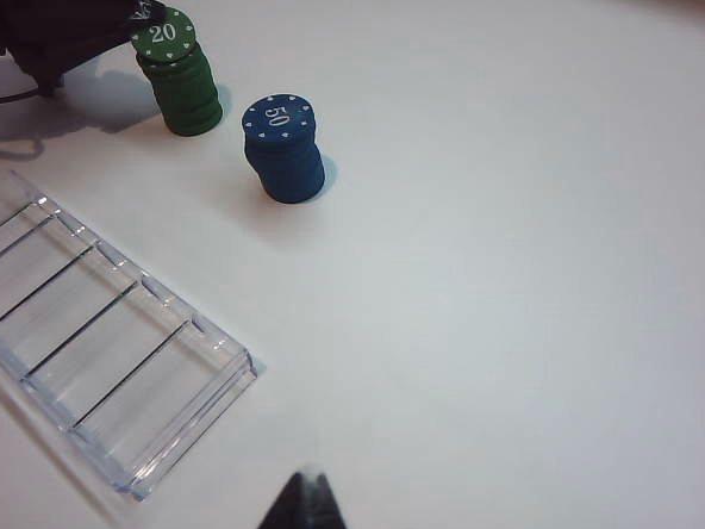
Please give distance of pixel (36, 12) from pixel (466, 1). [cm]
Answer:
The Euclidean distance from pixel (36, 12) to pixel (466, 1) measures 30.1 cm.
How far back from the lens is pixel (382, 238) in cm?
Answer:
Pixel (382, 238) sits 30.3 cm from the camera.
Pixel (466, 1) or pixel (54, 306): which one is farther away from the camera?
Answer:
Ranking pixel (466, 1) and pixel (54, 306) by depth, the farther comes out as pixel (466, 1).
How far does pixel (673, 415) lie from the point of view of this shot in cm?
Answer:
Along the camera's viewing axis, pixel (673, 415) is 23.4 cm out.
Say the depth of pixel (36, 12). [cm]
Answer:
The z-distance from the camera to pixel (36, 12) is 30.6 cm.
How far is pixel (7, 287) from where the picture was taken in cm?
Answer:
Along the camera's viewing axis, pixel (7, 287) is 30.7 cm out.
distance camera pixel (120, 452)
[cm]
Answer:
The depth of pixel (120, 452) is 24.7 cm.
